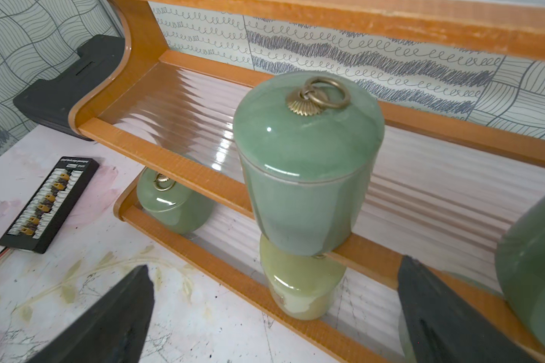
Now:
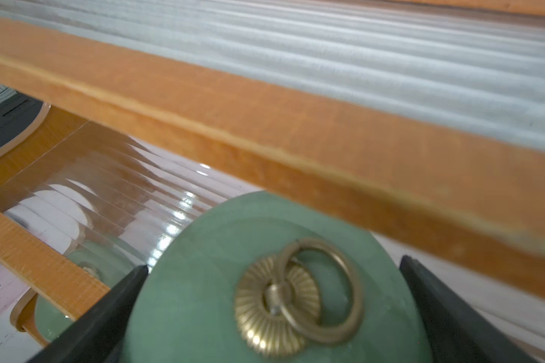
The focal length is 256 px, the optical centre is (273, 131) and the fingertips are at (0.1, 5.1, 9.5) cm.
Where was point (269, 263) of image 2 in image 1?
[302, 84]
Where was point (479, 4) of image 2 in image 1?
out of view
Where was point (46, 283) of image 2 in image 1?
[153, 159]
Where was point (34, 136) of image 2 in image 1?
[122, 75]
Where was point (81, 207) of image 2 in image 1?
[152, 134]
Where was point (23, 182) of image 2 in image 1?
[119, 107]
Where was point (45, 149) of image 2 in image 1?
[128, 86]
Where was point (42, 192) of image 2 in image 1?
[127, 119]
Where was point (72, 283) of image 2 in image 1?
[170, 159]
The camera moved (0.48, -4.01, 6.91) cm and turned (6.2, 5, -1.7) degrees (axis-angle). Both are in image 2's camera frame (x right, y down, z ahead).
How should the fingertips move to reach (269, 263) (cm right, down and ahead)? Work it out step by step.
Match in image 1: (302, 84)
Lens distortion: small, but non-square pixels can throw off triangulation
Depth by eye ≈ 6.7 cm
Right of the camera ≈ -0.1 cm
Down from the camera ≈ 3.2 cm
From the fingertips = (right, down, depth) − fingertips = (-0.1, 3.2, 6.7) − (0.1, 5.1, 9.5) = (-0.2, -1.9, -2.8) cm
Between the fingers? no
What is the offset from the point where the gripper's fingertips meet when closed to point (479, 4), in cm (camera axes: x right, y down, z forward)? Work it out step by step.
Match in image 1: out of view, so can't triangulate
Depth by eye ≈ 8.5 cm
Right of the camera ≈ 6.8 cm
Down from the camera ≈ -3.9 cm
From the fingertips = (right, down, depth) − fingertips = (6.8, -3.9, 8.5) − (0.1, 5.1, 9.5) = (6.7, -9.0, -1.0) cm
Between the fingers? no
